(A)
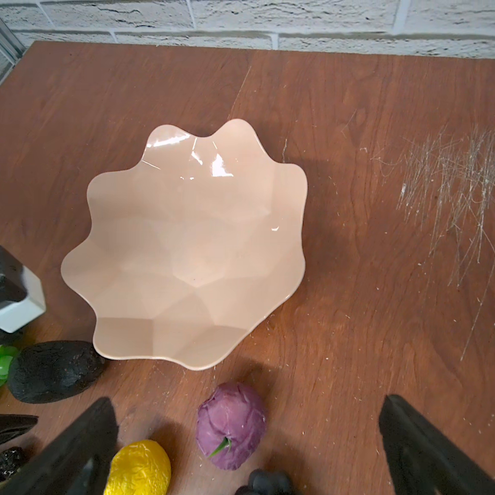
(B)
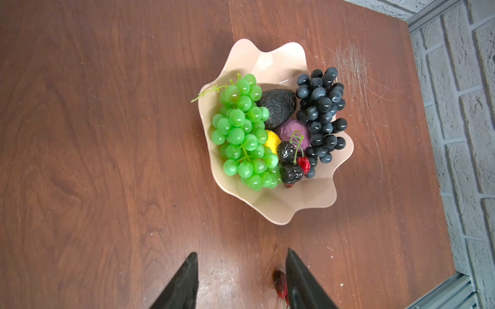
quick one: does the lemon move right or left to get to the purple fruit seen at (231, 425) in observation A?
Right
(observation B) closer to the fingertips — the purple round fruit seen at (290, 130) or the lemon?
The lemon
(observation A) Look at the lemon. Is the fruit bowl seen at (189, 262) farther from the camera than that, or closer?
Farther
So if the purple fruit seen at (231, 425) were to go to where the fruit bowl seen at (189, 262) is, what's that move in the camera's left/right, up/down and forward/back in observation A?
56 millimeters left, then 114 millimeters up, then 113 millimeters forward
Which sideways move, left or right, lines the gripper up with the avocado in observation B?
Right
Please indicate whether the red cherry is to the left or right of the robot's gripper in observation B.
Right
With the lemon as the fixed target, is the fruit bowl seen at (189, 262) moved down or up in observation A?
Down
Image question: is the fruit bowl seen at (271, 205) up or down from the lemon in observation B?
Down
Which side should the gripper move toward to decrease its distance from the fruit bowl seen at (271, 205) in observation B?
Right
